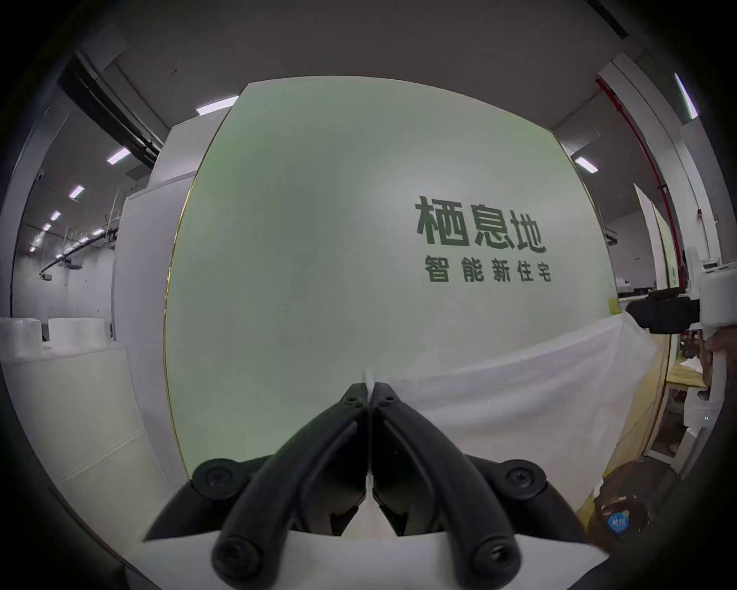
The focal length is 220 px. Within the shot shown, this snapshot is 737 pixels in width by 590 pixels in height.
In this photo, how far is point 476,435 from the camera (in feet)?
0.904

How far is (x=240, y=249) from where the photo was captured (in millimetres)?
286

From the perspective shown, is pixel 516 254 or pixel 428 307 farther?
pixel 516 254

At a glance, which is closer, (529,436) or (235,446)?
(235,446)

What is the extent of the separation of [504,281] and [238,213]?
1.512ft

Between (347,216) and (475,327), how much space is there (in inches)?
10.29

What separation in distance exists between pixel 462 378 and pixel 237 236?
403 millimetres

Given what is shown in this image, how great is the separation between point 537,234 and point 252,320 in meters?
0.562

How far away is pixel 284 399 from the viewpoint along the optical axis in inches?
10.10

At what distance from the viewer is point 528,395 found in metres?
0.298

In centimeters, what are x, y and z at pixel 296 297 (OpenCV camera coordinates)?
(-9.8, 0.2, 28.5)

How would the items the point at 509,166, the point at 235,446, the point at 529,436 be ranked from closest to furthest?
the point at 235,446 → the point at 529,436 → the point at 509,166

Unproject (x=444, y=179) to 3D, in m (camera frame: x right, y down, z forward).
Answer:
(0.145, -0.222, 0.363)

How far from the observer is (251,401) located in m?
0.249

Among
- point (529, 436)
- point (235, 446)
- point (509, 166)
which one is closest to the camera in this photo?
point (235, 446)

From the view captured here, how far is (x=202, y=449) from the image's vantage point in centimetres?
21.7

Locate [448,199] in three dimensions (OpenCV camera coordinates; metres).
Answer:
(0.144, -0.173, 0.353)

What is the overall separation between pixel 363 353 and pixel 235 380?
0.185m

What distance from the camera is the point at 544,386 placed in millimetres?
305

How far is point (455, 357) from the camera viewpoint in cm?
29.8

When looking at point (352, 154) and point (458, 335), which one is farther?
point (352, 154)

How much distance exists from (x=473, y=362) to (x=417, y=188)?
304 mm

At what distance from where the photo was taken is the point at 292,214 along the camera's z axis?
0.308 metres
